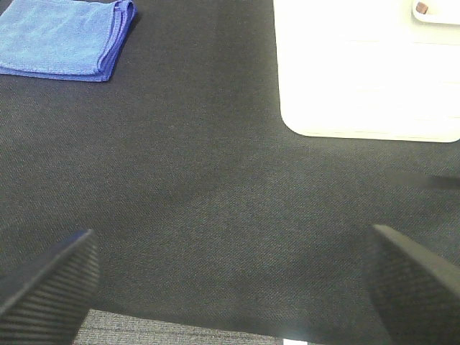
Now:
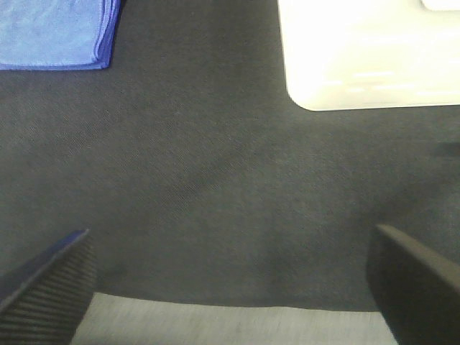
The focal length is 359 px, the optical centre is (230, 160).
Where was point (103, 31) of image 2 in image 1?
[108, 48]
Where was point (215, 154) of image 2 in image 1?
[206, 167]
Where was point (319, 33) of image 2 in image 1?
[319, 40]
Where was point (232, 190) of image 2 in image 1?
[220, 203]
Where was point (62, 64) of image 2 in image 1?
[63, 73]
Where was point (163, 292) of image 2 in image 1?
[134, 304]
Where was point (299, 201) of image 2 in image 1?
[288, 219]
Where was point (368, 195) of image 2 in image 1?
[358, 218]
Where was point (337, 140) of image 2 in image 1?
[328, 164]
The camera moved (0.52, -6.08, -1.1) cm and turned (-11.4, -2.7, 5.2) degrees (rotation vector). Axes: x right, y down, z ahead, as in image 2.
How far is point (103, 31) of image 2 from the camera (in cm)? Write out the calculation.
Same point in image 1: (108, 48)
Lens distortion: small
Corrected for the turn = (108, 48) rotated by (11.4, 2.7, -5.2) degrees = (104, -22)
Disparity in y = -22 − 31 = -53 px
Pixels from centre = -22 − 160 = -182 px
Depth = (focal length × move down − pixels from centre × move ahead) / disparity = (359 × (-6.08) − (-182) × (-1.1)) / (-53) = (-2182.72 − 200.2) / (-53) = -2382.92 / (-53) = 45.0 cm
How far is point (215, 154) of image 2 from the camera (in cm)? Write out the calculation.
Same point in image 1: (206, 167)
Lens distortion: small
Corrected for the turn = (206, 167) rotated by (11.4, 2.7, -5.2) degrees = (220, 96)
Disparity in y = 96 − 154 = -58 px
Pixels from centre = 96 − 160 = -64 px
Depth = (focal length × move down − pixels from centre × move ahead) / disparity = (359 × (-6.08) − (-64) × (-1.1)) / (-58) = (-2182.72 − 70.4) / (-58) = -2253.12 / (-58) = 38.8 cm
